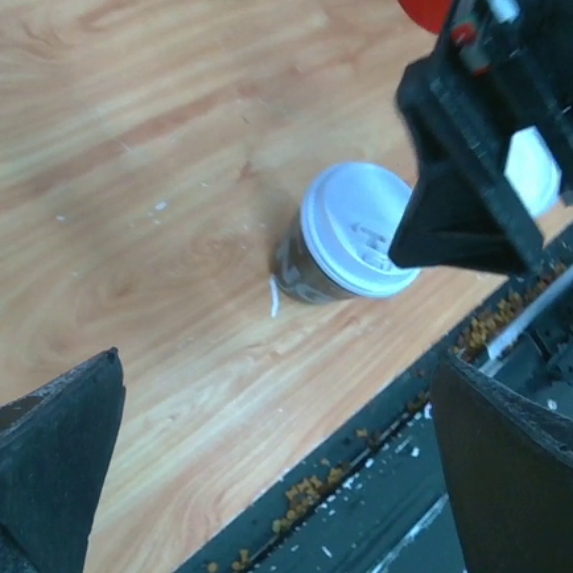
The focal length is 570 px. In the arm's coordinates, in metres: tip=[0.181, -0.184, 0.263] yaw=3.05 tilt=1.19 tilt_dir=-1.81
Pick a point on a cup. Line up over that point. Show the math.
Cup: pixel (355, 235)
Where the gripper would land: (139, 418)
Error right in the image: about 0.106 m
Error up in the image: about 0.106 m
Image right, in the arm's axes = (cos(yaw), sin(yaw)) = (cos(3.05), sin(3.05)) = (-0.996, 0.091)
Image up, in the arm's axes = (-sin(yaw), cos(yaw)) = (-0.091, -0.996)
Move = error right * image right + error up * image up = 0.106 * (-0.996, 0.091) + 0.106 * (-0.091, -0.996) = (-0.115, -0.096) m
New position = tip + move = (0.181, -0.184) + (-0.115, -0.096) = (0.066, -0.280) m
Distance to move = sqrt((-0.115)^2 + (-0.096)^2) = 0.150 m
Lined up already (within 0.02 m)? 0.150 >= 0.02, so no
